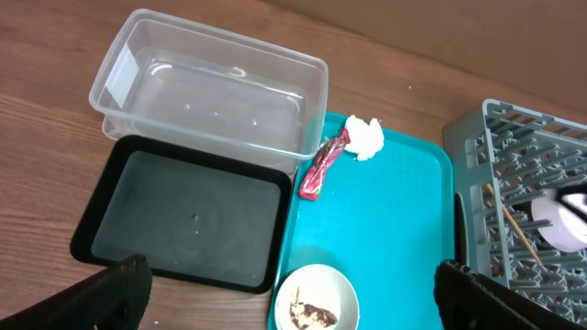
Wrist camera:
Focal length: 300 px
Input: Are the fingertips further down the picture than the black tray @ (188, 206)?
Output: Yes.
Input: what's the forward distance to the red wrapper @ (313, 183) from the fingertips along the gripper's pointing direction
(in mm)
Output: Roughly 364 millimeters.
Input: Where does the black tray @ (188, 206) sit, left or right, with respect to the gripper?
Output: Should be left.
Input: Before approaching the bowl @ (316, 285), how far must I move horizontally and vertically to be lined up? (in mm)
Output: 34 millimeters to the right and 284 millimeters down.
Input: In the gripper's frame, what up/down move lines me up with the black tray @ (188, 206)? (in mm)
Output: Shift 186 millimeters down.
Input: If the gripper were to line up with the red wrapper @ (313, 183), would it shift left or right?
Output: For the red wrapper @ (313, 183), it's right.
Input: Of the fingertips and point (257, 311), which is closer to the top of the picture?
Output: The fingertips are closer to the top edge than point (257, 311).
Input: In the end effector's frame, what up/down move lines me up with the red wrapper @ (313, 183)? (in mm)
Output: Move 174 millimeters down.
